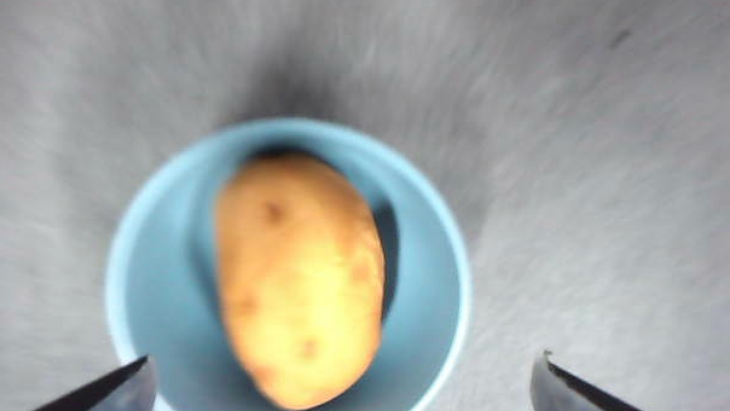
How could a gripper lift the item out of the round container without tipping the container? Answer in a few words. Grip its sides and lift straight up
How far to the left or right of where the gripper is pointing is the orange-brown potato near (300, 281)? Should be 0.7 in to the left.
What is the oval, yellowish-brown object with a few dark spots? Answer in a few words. A potato
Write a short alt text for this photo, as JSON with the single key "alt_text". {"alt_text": "A potato in a blue bowl on a grey surface, seen from above, with gripper tips at the bottom edge"}
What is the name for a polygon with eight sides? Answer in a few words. An octagon
